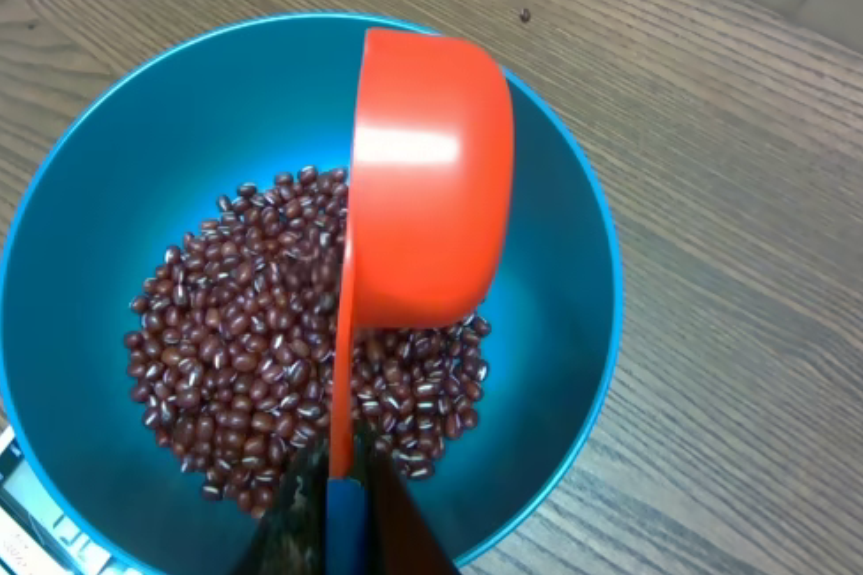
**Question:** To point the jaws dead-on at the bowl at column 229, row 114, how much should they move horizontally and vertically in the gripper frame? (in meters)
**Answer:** left 0.047 and up 0.036

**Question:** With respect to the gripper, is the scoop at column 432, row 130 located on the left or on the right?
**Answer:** right

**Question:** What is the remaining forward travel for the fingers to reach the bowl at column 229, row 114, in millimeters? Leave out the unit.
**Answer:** 135

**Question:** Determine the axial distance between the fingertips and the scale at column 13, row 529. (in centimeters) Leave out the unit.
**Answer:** 7.9

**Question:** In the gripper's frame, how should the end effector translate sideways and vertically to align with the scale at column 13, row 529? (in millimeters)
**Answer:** left 129 and down 105

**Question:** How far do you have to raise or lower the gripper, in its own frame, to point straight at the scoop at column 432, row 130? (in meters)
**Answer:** up 0.052

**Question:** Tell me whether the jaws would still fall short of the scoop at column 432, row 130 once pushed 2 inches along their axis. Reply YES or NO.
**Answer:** NO

